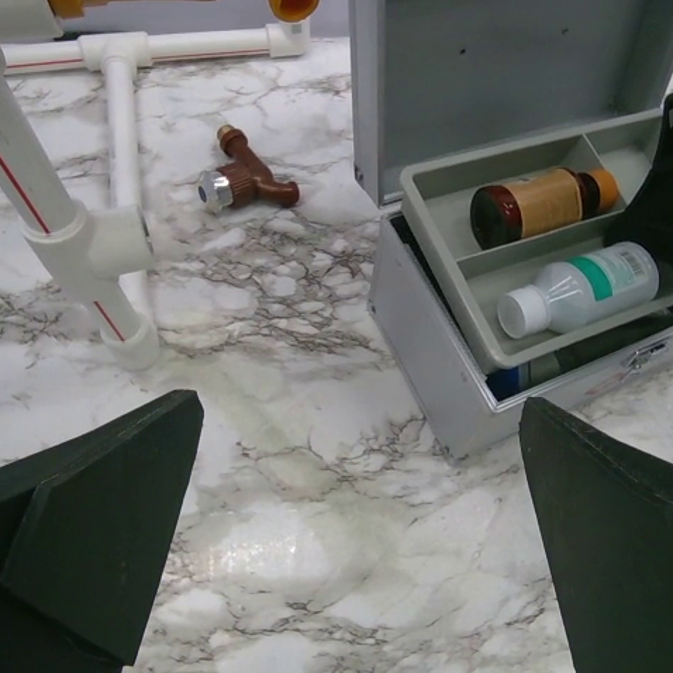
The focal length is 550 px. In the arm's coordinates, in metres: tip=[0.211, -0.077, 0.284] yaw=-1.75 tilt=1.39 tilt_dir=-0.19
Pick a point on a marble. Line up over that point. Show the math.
Marble: pixel (335, 549)
Where the gripper would land: (330, 561)
Gap right in the image: about 0.004 m
Gap up in the image: about 0.008 m
Image right, in the arm's axes = (cos(yaw), sin(yaw)) = (cos(-1.75), sin(-1.75)) = (-0.178, -0.984)
Image up, in the arm's axes = (-sin(yaw), cos(yaw)) = (0.984, -0.178)
Move = gap right * image right + gap up * image up = 0.004 * (-0.178, -0.984) + 0.008 * (0.984, -0.178) = (0.007, -0.005) m
Goal = tip + move = (0.211, -0.077) + (0.007, -0.005) = (0.218, -0.082) m
Distance to move = sqrt(0.007^2 + (-0.005)^2) = 0.009 m
Already lined up (within 0.02 m)? 0.009 < 0.02, so yes
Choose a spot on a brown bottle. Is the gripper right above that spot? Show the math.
Brown bottle: pixel (523, 209)
Where the gripper would land: (330, 561)
Gap right in the image: about 0.108 m
Gap up in the image: about 0.187 m
Image right, in the arm's axes = (cos(yaw), sin(yaw)) = (cos(-1.75), sin(-1.75)) = (-0.178, -0.984)
Image up, in the arm's axes = (-sin(yaw), cos(yaw)) = (0.984, -0.178)
Move = gap right * image right + gap up * image up = 0.108 * (-0.178, -0.984) + 0.187 * (0.984, -0.178) = (0.165, -0.140) m
Goal = tip + move = (0.211, -0.077) + (0.165, -0.140) = (0.376, -0.217) m
Distance to move = sqrt(0.165^2 + (-0.140)^2) = 0.216 m
Lined up (within 0.02 m)? 0.216 >= 0.02, so no
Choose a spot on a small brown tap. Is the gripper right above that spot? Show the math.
Small brown tap: pixel (244, 180)
Where the gripper would land: (330, 561)
Gap right in the image: about -0.093 m
Gap up in the image: about 0.318 m
Image right, in the arm's axes = (cos(yaw), sin(yaw)) = (cos(-1.75), sin(-1.75)) = (-0.178, -0.984)
Image up, in the arm's axes = (-sin(yaw), cos(yaw)) = (0.984, -0.178)
Move = gap right * image right + gap up * image up = -0.093 * (-0.178, -0.984) + 0.318 * (0.984, -0.178) = (0.329, 0.035) m
Goal = tip + move = (0.211, -0.077) + (0.329, 0.035) = (0.540, -0.042) m
Distance to move = sqrt(0.329^2 + 0.035^2) = 0.331 m
Lined up (within 0.02 m)? 0.331 >= 0.02, so no
